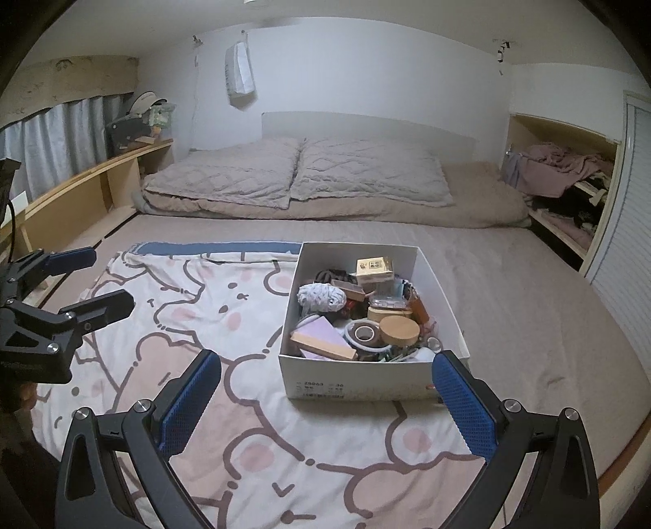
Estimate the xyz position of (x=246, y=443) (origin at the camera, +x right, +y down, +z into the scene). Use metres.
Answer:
(-0.113, 0.227, 0.282)

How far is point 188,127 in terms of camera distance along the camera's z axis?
3.449 ft

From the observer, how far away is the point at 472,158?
1.140 meters

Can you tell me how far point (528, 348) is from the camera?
430 mm

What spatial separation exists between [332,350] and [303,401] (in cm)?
10.0

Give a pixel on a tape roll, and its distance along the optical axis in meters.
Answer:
(365,334), 0.384 meters

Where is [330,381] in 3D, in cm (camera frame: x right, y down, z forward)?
(0.4, 13.7, 32.0)

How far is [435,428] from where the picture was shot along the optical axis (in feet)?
1.007

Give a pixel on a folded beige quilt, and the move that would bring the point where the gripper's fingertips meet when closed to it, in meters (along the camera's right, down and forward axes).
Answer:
(468,208), offset (0.610, -0.349, 0.807)

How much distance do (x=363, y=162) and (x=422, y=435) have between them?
38.15 inches

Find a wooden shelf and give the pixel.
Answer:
(90,183)

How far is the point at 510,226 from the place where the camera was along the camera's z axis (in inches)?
37.59

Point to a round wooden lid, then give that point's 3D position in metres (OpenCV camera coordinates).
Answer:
(400,331), at (0.112, 0.079, 0.372)

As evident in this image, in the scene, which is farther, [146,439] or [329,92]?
[329,92]

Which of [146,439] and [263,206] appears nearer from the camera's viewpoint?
[146,439]

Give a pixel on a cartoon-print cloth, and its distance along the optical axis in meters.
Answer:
[204, 318], 0.487 meters

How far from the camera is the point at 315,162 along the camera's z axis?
94.6cm

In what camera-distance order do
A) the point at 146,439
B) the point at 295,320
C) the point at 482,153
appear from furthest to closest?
the point at 482,153 → the point at 295,320 → the point at 146,439

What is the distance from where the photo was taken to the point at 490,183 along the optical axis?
3.352ft

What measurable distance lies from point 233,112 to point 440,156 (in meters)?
1.127

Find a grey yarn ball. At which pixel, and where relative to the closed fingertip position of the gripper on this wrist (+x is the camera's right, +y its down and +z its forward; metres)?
(322, 296), offset (-0.010, -0.010, 0.274)

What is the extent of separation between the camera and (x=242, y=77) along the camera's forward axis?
84.6 centimetres

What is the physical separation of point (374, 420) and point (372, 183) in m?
0.854
